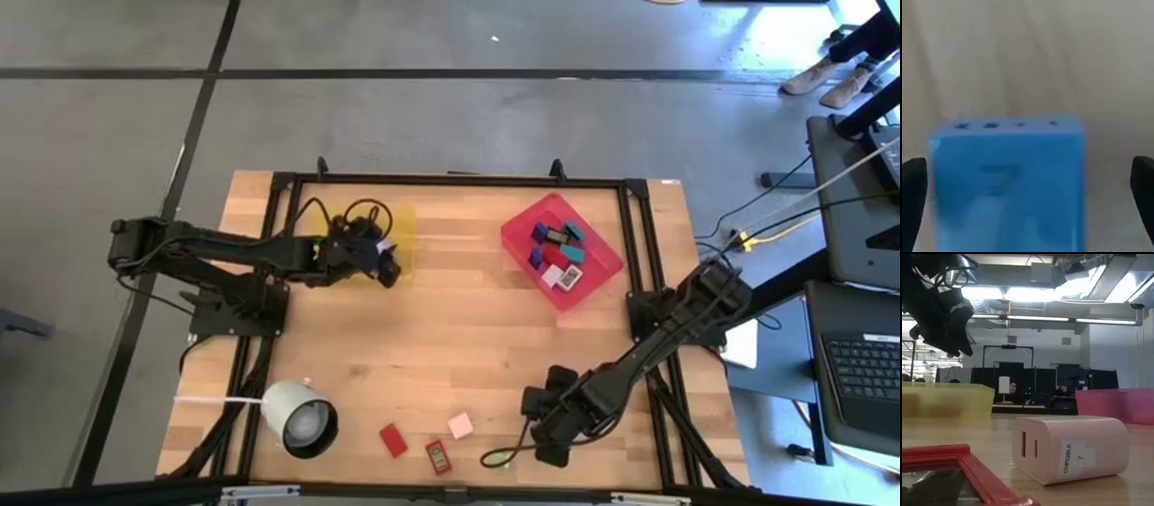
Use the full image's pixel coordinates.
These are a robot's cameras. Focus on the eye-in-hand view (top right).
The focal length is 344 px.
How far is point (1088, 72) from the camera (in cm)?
11.4
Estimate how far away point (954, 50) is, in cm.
12.0
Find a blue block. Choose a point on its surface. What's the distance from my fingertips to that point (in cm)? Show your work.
Where the fingertips would meet: at (1035, 172), depth ≈ 10.9 cm
Blue block: at (1005, 203), depth ≈ 9.6 cm
Ahead = object depth − fingertip depth = 9.6 − 10.9 = -1.3 cm
Right of the fingertips ≈ -0.9 cm
Down from the fingertips ≈ 0.7 cm
Total distance = √(ahead² + right² + down²) = √((-1.3)² + (-0.9)² + 0.7²) = 1.7 cm
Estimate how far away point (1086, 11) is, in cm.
11.1
